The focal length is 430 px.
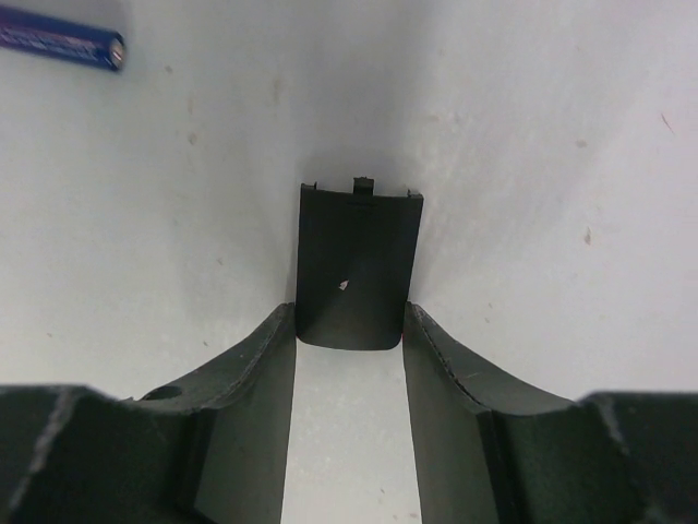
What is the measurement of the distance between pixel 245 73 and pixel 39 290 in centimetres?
10.3

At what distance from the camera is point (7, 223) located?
0.440 feet

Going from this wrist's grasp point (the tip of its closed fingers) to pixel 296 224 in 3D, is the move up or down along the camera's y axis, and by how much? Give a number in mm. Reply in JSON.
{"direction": "up", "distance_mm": 30}

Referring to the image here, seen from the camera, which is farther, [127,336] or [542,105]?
[127,336]

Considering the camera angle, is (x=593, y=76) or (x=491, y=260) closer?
(x=593, y=76)

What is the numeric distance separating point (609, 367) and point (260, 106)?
16.6cm

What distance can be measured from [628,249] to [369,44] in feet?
0.37

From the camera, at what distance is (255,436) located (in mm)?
79

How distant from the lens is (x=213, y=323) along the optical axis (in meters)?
0.15

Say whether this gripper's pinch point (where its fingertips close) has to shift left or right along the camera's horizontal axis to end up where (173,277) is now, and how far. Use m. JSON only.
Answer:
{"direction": "left", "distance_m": 0.061}

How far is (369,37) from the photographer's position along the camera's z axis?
11.8 centimetres

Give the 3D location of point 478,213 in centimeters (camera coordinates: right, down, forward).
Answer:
(4.1, -1.7, 14.1)

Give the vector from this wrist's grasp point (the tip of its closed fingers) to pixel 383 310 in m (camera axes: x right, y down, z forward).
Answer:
(0.011, -0.001, -0.003)

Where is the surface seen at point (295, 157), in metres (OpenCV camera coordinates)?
(-0.018, -0.033, 0.131)

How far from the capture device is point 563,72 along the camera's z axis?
0.406 feet

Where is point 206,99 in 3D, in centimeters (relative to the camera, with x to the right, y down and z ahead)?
(-4.2, -4.8, 12.2)

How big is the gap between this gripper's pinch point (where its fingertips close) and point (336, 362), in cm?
2.7

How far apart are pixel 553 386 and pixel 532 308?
42mm

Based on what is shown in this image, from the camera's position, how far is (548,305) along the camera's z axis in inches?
6.23

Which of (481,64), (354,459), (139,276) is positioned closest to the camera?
(481,64)

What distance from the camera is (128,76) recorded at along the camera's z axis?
0.388ft

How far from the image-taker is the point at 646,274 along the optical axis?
6.08 inches

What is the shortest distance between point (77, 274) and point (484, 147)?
14.0cm

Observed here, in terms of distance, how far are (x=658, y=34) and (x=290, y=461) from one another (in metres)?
0.20

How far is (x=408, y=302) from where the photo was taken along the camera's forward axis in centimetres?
14.7

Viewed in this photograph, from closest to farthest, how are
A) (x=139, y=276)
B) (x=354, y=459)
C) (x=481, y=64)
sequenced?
(x=481, y=64), (x=139, y=276), (x=354, y=459)
